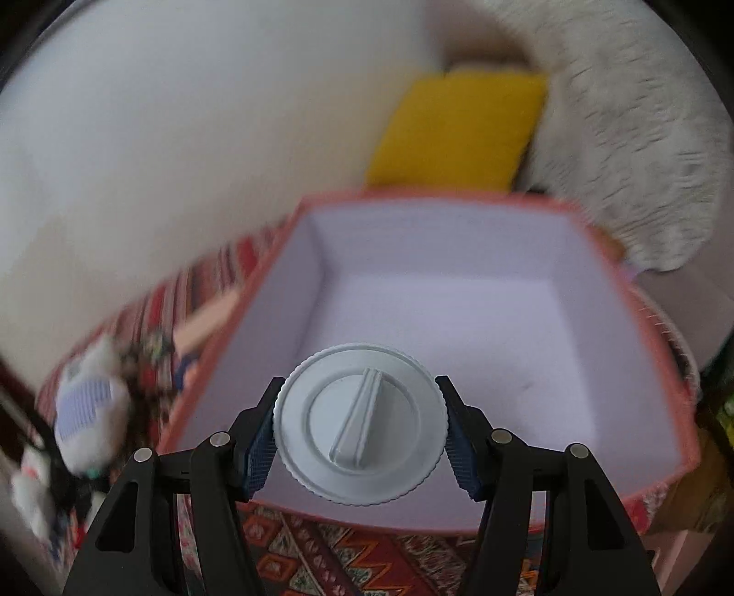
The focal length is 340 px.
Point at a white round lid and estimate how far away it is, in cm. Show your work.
Location: (360, 423)
Opposite edges: (273, 424), (447, 424)
Apparent size = 447 − 273 = 174 px
Real size ≈ 4.4 cm
Distance from the camera = focal length × real size ÷ apparent size = 340 × 4.4 ÷ 174 = 8.6 cm
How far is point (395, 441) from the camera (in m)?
0.079
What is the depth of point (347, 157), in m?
0.674
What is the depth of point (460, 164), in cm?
48.6
